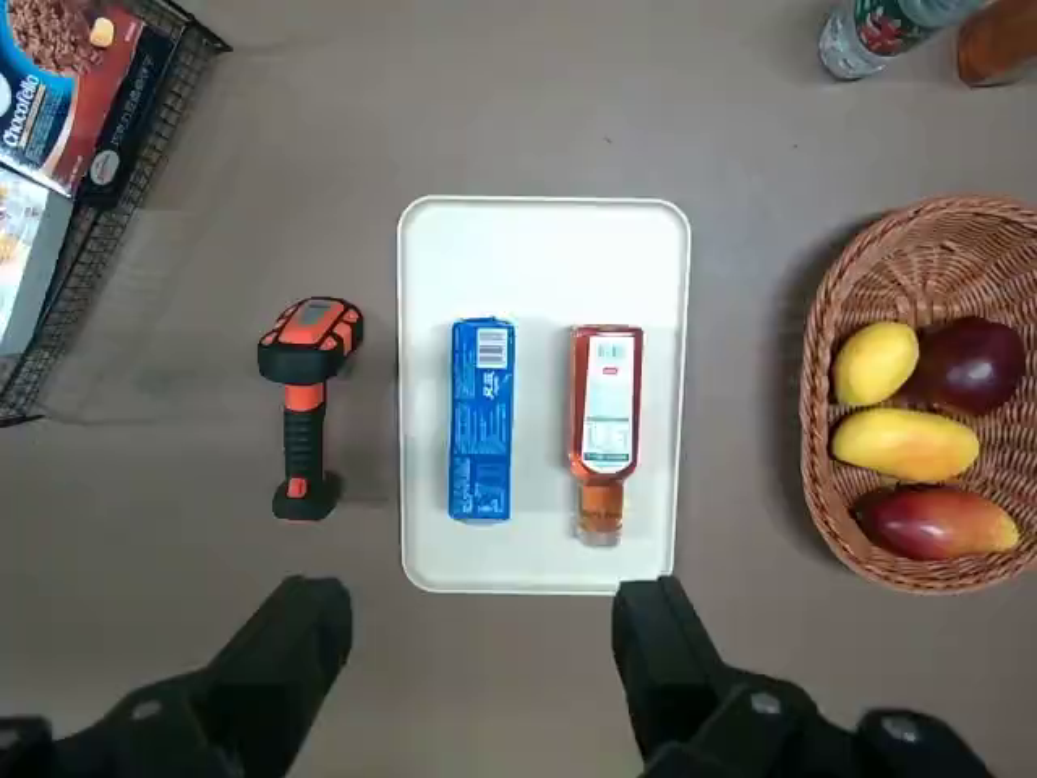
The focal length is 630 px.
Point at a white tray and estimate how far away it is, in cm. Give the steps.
Pixel: (543, 260)
Opposite edges: (538, 593), (544, 197)
Size in the image = √((544 - 538)² + (593 - 197)²) = 396 px
Physical size ≈ 38.2 cm
Depth = focal length × physical size / size in the image = 630 × 38.2 / 396 = 60.8 cm
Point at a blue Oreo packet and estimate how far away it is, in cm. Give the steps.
Pixel: (478, 418)
Opposite edges: (478, 521), (484, 319)
Size in the image = √((484 - 478)² + (521 - 319)²) = 202 px
Physical size ≈ 17.8 cm
Depth = focal length × physical size / size in the image = 630 × 17.8 / 202 = 55.5 cm
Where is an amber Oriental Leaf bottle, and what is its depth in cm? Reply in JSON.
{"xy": [605, 427], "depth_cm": 53.8}
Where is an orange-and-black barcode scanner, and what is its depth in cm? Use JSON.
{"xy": [305, 402], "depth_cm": 51.7}
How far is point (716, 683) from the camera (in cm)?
10.0
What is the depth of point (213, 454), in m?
0.61
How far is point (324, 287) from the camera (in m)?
0.58
